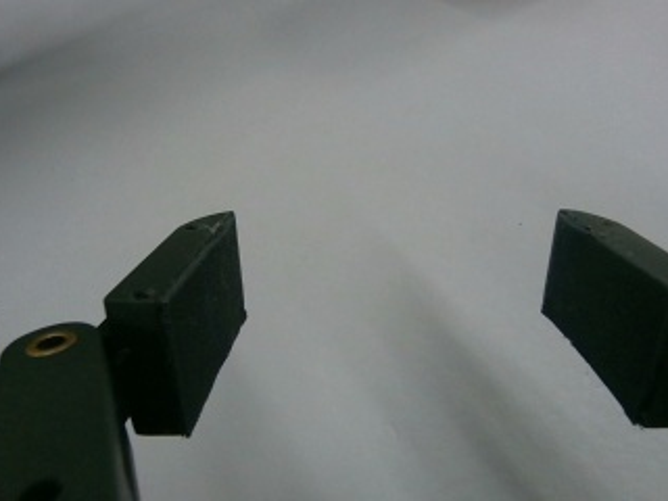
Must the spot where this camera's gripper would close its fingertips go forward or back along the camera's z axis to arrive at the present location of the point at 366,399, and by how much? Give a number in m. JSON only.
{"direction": "forward", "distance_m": 0.032}

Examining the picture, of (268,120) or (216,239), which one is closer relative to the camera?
(216,239)

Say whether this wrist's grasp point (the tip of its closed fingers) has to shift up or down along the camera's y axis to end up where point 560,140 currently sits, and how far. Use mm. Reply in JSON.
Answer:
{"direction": "up", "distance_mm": 53}

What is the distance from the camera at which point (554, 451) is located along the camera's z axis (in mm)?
122

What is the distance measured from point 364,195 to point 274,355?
7.6cm

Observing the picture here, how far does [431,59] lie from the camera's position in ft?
0.768

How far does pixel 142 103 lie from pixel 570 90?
0.228 m

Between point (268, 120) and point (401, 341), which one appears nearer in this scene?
point (401, 341)

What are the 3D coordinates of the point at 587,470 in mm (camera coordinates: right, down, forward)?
(68, 59, 117)

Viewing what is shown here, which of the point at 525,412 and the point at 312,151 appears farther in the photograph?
the point at 312,151

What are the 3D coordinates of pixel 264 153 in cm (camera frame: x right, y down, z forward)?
(-3.3, -4.7, 22.0)

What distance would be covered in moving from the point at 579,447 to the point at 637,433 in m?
0.016

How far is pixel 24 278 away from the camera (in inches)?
8.24

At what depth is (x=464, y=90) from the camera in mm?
215

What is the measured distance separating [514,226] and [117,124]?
8.67 inches

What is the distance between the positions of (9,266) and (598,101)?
0.903 ft

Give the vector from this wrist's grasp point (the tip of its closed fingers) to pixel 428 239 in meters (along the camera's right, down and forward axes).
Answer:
(0.020, -0.011, 0.060)

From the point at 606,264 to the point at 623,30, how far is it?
197mm

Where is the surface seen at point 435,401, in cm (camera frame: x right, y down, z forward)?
(3.1, 4.7, 13.8)

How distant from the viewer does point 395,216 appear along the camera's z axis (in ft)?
0.596

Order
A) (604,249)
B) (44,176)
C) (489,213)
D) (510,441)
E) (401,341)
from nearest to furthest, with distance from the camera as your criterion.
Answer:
(604,249), (510,441), (401,341), (489,213), (44,176)

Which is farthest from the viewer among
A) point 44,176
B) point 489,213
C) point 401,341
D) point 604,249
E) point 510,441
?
point 44,176

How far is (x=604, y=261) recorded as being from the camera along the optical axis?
82 millimetres

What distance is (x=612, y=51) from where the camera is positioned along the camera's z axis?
20.8cm

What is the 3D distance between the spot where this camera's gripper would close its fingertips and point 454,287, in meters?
0.054

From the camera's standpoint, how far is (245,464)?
14.2 cm

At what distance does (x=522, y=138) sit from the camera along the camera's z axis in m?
0.189
